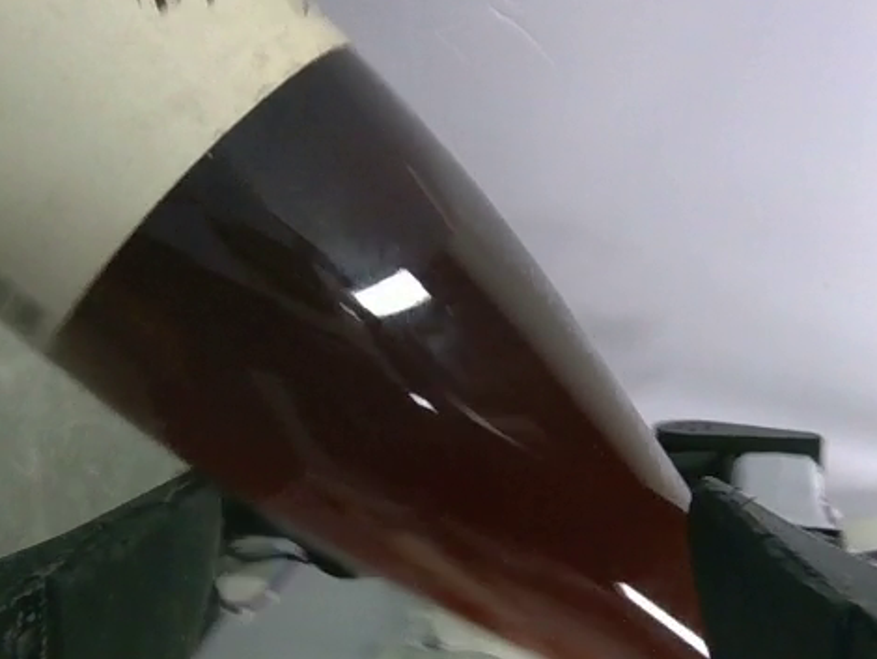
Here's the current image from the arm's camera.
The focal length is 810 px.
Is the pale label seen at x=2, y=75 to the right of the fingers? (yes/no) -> no
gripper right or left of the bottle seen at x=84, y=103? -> right
